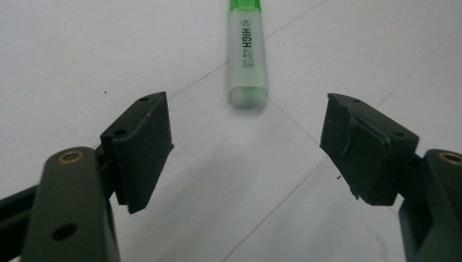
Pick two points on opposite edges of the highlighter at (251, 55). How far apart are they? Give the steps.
True size: about 2.5 cm
Endpoints: (228, 55), (265, 55)
Size in pixels = 265 - 228 = 37 px
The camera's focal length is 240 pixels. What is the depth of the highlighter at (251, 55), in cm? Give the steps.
Depth = focal length * true size / size in pixels = 240 * 2.5 / 37 = 16.2 cm
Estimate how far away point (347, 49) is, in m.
0.18
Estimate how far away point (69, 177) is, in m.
0.07
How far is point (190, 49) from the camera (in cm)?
17.5
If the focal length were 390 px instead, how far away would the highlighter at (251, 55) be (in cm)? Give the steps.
Depth = focal length * true size / size in pixels = 390 * 2.5 / 37 = 26.4 cm
